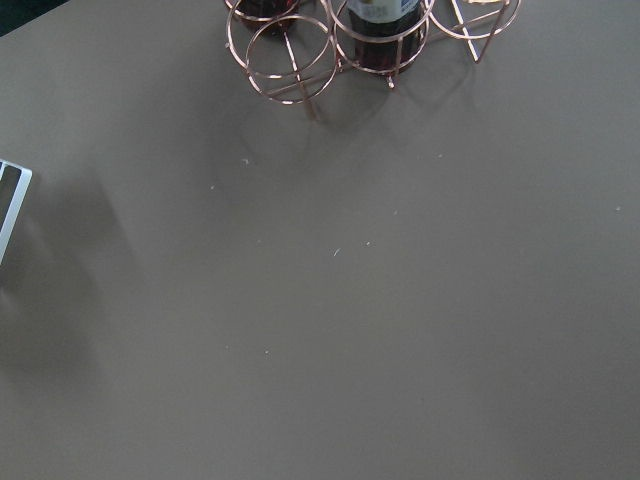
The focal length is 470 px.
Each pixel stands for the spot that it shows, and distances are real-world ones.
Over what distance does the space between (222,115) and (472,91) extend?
0.824 feet

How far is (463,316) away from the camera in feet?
1.50

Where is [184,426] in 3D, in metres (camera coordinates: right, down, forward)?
(-0.136, 0.184, 0.465)

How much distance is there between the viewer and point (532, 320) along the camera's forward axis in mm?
455

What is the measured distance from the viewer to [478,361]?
1.495ft

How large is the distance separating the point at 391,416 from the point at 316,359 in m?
0.09

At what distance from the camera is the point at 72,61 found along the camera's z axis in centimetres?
47.8

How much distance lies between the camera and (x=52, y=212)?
0.47m

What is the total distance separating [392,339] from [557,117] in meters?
0.27

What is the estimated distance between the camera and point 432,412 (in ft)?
1.50

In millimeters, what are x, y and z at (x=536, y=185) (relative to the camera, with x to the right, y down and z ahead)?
(212, -56, 457)

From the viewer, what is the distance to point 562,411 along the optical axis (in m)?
0.45

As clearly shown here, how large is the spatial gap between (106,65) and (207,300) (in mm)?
262

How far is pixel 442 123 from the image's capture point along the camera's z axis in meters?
0.46

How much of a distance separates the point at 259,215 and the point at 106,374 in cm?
22.3

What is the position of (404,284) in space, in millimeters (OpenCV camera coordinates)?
(83, 41, 460)

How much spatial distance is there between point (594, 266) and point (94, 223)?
0.50 meters

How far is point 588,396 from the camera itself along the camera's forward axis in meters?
0.45
